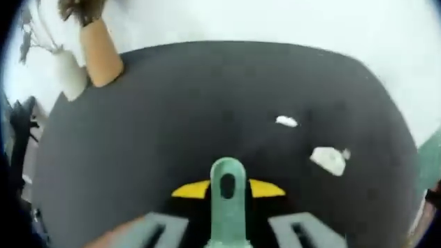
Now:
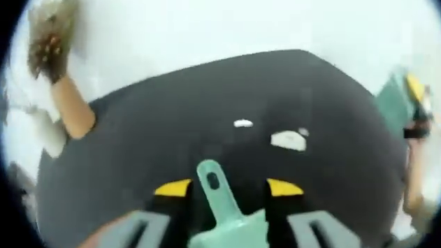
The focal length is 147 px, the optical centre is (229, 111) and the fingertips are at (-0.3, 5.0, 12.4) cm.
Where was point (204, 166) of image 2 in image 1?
[222, 166]
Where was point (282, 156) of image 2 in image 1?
[318, 178]
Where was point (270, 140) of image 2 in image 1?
[310, 154]
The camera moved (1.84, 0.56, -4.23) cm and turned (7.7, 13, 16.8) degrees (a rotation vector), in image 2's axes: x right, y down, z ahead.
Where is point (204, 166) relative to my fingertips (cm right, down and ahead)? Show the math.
In image 1: (222, 166)
Lens distortion: small
Without the rotation = (222, 166) rotated by (-7.7, -13, -16.8) degrees = (208, 196)
Shift in y = 196 - 166 = 30 px
Pixels from centre = 196 - 111 = 85 px
Depth = (focal length * move down - pixels from centre * move ahead) / shift = (147 * 0.56 - 85 * (-4.23)) / 30 = (82.32 - (-359.55)) / 30 = 441.87 / 30 = 14.7 cm
Right of the camera ≈ -2.6 cm
Down from the camera ≈ 5.8 cm
Offset = (right, down, depth) - fingertips = (-2.6, 5.8, 14.7) - (-0.3, 5.0, 12.4) = (-2.3, 0.8, 2.3) cm
Between the fingers? no
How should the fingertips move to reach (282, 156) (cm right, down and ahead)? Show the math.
In image 1: (318, 178)
Lens distortion: too large to triangulate
Estimated depth ≈ 21.4 cm
Right of the camera ≈ 8.3 cm
Down from the camera ≈ 7.1 cm
Offset = (right, down, depth) - fingertips = (8.3, 7.1, 21.4) - (-0.3, 5.0, 12.4) = (8.6, 2.1, 9.0) cm
Between the fingers? no
